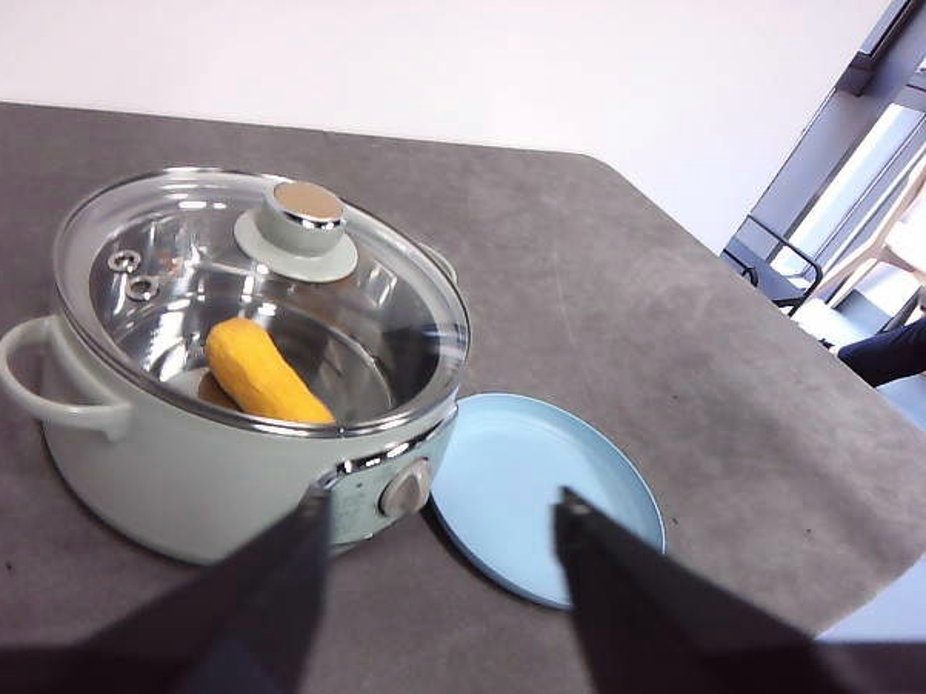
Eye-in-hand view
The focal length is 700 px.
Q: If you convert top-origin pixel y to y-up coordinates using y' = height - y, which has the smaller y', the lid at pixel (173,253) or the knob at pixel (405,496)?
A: the knob
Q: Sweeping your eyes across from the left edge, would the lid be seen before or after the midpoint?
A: before
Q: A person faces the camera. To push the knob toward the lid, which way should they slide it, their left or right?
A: right
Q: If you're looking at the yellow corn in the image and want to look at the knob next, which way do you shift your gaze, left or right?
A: right
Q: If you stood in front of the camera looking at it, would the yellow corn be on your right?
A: yes
